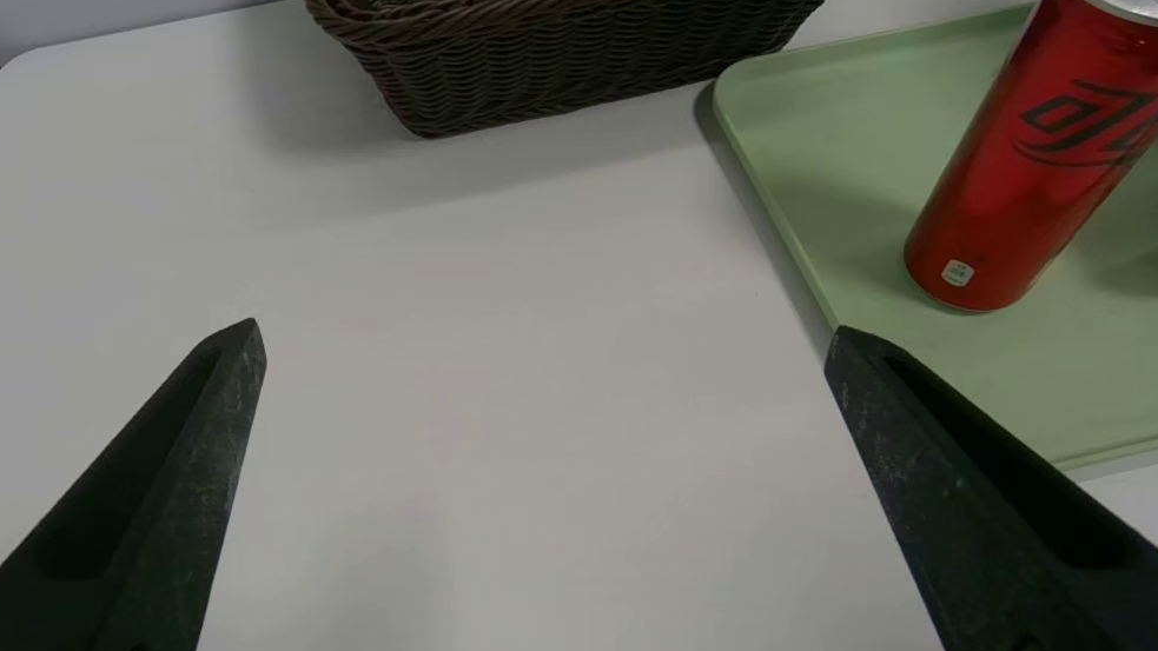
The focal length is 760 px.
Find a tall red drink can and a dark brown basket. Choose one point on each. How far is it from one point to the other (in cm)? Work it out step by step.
Tall red drink can: at (1136, 25), depth ≈ 22.7 cm
Dark brown basket: at (503, 31), depth ≈ 34.7 cm
Offset across the image ≈ 19.6 cm
Depth offset = 34.7 − 22.7 = 12.0 cm
Total distance = √(offset across the image² + depth offset²) = √(19.6² + 12.0²) = 23.0 cm
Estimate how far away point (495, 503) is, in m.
0.319
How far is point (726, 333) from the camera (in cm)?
35.3
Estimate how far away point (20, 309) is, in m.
0.395
